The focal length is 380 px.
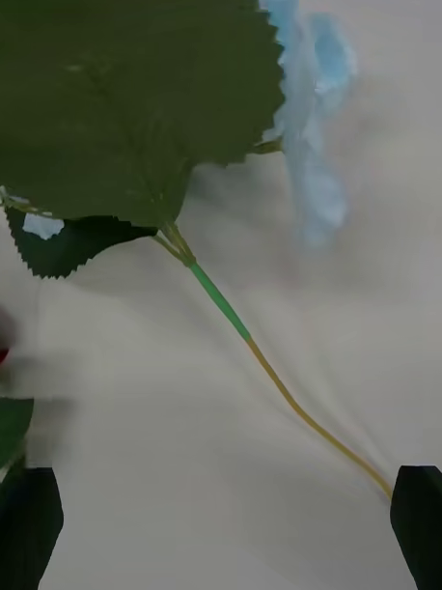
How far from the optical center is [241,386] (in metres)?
0.202

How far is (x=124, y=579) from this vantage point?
0.247 meters

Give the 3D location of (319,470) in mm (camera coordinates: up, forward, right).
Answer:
(-93, 202, 53)

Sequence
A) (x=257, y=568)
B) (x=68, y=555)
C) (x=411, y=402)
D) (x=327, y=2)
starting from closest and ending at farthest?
(x=327, y=2) < (x=411, y=402) < (x=257, y=568) < (x=68, y=555)

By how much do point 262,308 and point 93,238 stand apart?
87 millimetres

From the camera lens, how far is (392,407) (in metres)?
0.187

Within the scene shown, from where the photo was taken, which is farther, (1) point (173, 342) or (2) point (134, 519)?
(2) point (134, 519)

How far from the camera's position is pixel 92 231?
16.9 cm

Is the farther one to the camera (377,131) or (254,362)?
(254,362)

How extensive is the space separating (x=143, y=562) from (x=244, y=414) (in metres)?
0.128

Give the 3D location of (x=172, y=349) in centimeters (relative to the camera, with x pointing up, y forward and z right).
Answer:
(-2.9, 20.6, -2.6)

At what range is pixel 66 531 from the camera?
0.815ft

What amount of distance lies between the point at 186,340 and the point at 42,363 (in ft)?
0.304

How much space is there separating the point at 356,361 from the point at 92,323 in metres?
0.142

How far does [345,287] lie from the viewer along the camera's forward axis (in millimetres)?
180

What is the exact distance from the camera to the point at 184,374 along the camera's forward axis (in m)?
0.207

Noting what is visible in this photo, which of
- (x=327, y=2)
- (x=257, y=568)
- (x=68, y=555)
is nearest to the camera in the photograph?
(x=327, y=2)

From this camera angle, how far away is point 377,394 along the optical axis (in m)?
0.187

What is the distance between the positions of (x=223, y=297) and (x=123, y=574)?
199mm

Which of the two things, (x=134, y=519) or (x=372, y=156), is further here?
(x=134, y=519)

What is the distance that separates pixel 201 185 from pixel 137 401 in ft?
0.408

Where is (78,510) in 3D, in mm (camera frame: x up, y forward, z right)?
(-139, 243, -92)

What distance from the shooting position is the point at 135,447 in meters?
0.223
